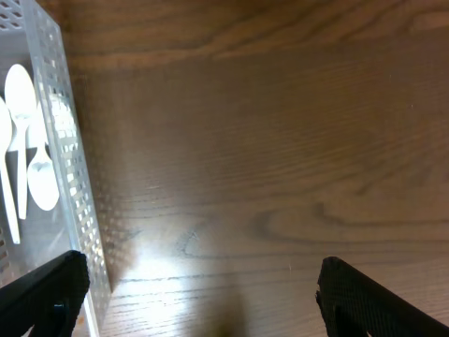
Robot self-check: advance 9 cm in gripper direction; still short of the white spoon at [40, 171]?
Yes.
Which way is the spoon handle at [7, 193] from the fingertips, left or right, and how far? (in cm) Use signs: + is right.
-21.8
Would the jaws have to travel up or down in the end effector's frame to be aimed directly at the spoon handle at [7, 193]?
down
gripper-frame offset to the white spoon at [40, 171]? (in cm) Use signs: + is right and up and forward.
(-17.9, -7.3, 23.0)
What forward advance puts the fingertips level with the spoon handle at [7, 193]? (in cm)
22.2
